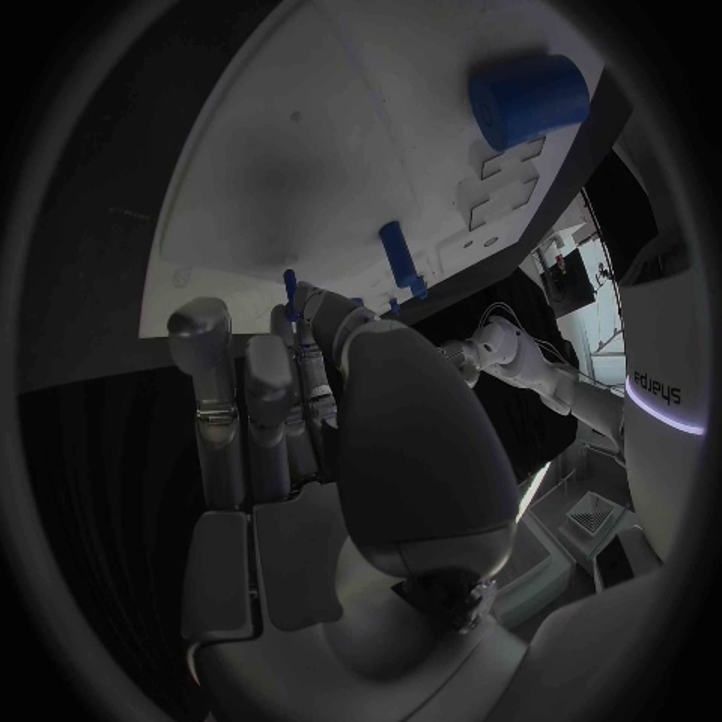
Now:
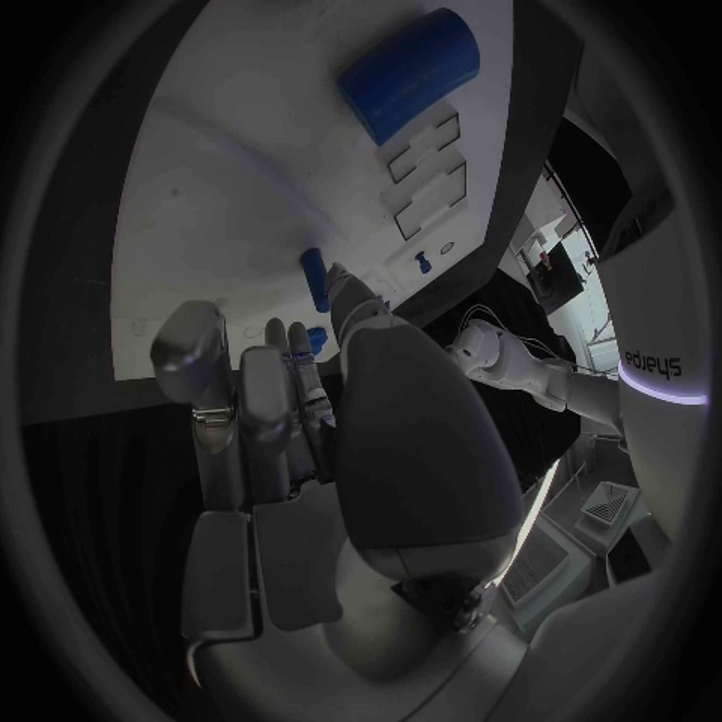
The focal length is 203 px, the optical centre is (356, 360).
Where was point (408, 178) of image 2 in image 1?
[492, 177]
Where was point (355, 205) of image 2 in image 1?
[437, 187]
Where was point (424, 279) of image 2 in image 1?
[461, 265]
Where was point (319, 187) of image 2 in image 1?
[416, 162]
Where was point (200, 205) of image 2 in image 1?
[313, 141]
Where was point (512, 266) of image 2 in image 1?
[528, 264]
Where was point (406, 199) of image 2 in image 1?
[485, 195]
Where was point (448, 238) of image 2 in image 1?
[495, 233]
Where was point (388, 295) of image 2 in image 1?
[428, 276]
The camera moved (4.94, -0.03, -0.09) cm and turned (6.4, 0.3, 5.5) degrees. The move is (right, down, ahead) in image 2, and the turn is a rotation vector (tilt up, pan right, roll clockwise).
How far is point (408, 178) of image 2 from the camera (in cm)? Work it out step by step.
Match in image 1: (492, 177)
Lens distortion: too large to triangulate
Estimated depth: about 11.4 cm
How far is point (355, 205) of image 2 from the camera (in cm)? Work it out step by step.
Match in image 1: (437, 187)
Lens distortion: too large to triangulate
Estimated depth: about 13.3 cm
